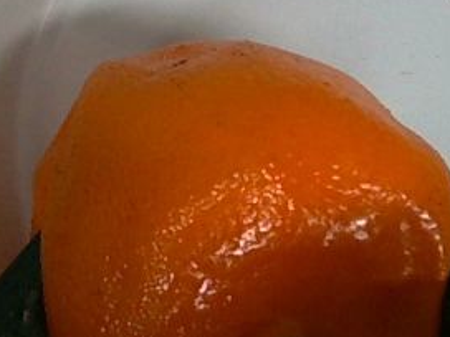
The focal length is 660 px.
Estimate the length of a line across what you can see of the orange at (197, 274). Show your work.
Real size ≈ 5.0 cm
Opposite edges: (43, 274), (447, 274)
Apparent size = 447 − 43 = 404 px
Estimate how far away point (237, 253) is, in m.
0.073
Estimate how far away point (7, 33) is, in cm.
11.8
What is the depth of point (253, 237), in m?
0.073
